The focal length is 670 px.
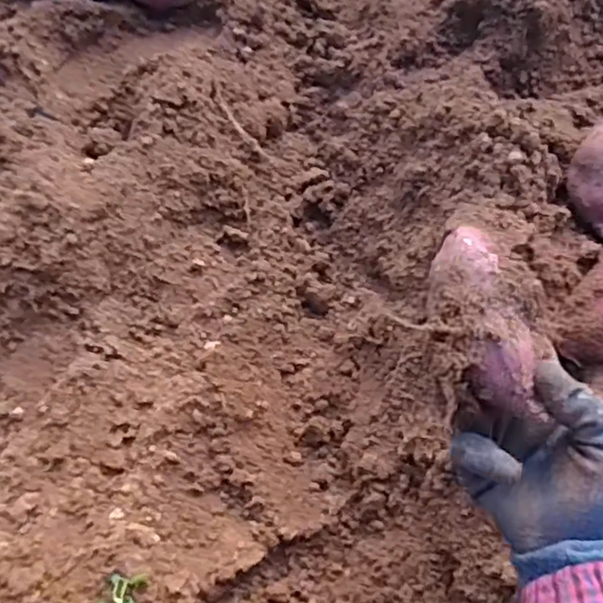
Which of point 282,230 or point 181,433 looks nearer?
point 181,433

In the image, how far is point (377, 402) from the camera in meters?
0.749

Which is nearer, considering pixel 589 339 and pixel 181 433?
pixel 589 339

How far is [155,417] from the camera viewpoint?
0.755 metres

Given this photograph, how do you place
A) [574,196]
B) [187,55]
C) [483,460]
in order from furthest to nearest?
[187,55] → [574,196] → [483,460]

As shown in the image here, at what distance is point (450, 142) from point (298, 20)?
431 mm

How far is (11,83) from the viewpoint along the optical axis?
0.982 meters

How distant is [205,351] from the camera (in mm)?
821

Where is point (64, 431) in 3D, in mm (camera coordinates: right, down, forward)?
(-254, 140, 755)

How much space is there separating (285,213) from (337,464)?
0.334m

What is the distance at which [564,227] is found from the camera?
714mm

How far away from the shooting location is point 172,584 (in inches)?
26.22

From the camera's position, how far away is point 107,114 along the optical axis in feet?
3.178

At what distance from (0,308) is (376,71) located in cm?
57.7

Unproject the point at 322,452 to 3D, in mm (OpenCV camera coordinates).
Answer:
(26, 172, 774)

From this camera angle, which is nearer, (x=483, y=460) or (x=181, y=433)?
(x=483, y=460)

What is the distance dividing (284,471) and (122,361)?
0.227 m

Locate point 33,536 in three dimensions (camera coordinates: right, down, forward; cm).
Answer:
(-25.9, 22.9, 69.1)

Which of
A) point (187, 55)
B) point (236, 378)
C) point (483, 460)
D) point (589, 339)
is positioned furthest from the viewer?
point (187, 55)

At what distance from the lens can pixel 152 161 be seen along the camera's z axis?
2.877 feet

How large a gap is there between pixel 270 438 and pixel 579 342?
360mm

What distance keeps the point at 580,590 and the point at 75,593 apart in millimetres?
478

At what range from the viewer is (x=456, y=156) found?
2.544 feet
